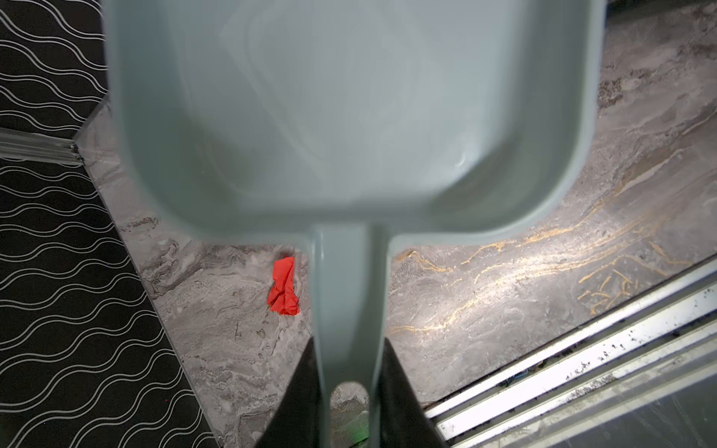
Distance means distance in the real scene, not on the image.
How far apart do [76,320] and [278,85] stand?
59.0 centimetres

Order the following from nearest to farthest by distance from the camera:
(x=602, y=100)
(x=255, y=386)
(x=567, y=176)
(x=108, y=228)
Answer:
(x=567, y=176), (x=602, y=100), (x=255, y=386), (x=108, y=228)

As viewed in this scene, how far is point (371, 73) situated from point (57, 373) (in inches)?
23.00

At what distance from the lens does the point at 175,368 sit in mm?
488

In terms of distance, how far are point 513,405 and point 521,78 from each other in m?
0.378

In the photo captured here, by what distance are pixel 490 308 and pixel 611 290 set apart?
0.124 metres

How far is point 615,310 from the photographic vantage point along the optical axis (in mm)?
276

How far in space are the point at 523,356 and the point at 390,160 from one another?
1.156ft

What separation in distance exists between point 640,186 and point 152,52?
0.414m

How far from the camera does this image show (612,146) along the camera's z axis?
10.83 inches

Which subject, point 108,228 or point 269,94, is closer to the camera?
point 269,94

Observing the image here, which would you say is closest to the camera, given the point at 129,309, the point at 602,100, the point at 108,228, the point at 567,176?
the point at 567,176

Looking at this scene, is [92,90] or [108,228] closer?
[92,90]

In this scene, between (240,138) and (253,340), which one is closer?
(240,138)

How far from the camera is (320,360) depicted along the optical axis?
73 millimetres

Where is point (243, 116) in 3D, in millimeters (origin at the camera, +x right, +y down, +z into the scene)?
(-30, -24, 70)

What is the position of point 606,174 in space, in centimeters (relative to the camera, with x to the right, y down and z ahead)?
(28.1, -3.7, 27.7)

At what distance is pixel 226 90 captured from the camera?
0.226 ft

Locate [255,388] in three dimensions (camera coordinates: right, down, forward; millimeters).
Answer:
(-155, 266, 401)

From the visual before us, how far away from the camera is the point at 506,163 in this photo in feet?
0.204

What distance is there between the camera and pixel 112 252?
0.515 m

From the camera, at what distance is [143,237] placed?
1.517 ft

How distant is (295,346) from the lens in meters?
0.381
